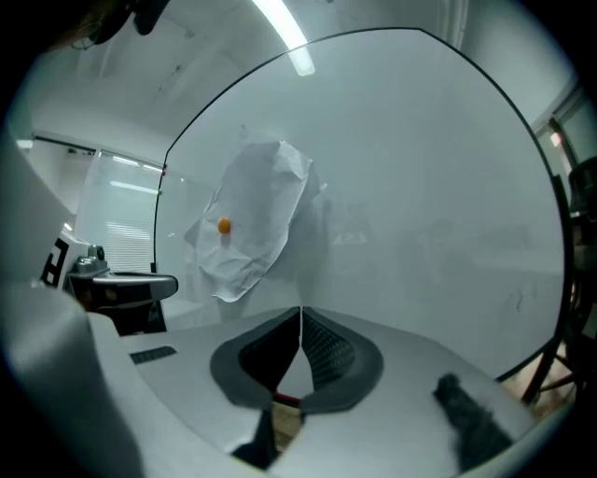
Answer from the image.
Query: How far is the surface at (x=179, y=297) located from the surface at (x=201, y=164)? Use millimeters.
Result: 383
Query: Can you see the paper? Yes or no?
Result: Yes
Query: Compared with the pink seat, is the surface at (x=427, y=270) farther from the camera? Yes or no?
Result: Not in frame
Query: What's the camera's distance to the surface at (x=244, y=148)? Use millimeters.
Result: 240
